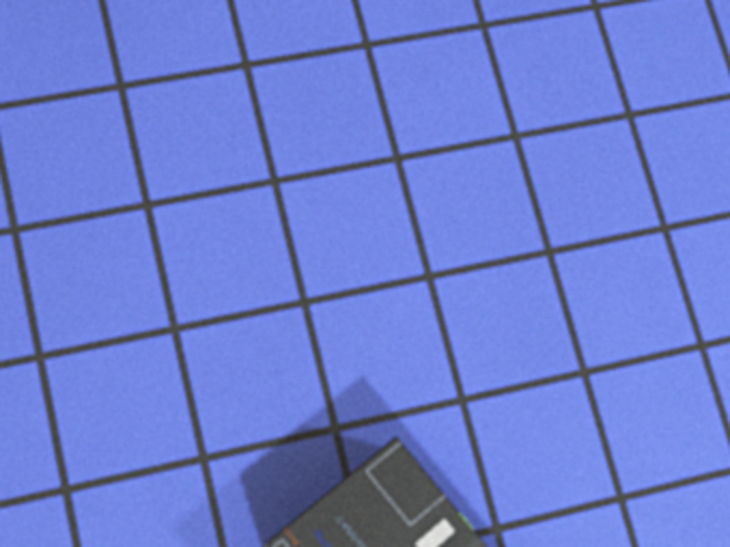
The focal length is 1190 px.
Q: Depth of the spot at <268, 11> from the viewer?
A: approx. 439mm
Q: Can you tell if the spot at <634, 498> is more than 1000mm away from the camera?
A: no
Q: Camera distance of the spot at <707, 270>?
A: approx. 433mm
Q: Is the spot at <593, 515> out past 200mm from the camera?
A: yes
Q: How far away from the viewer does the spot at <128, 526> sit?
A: approx. 379mm
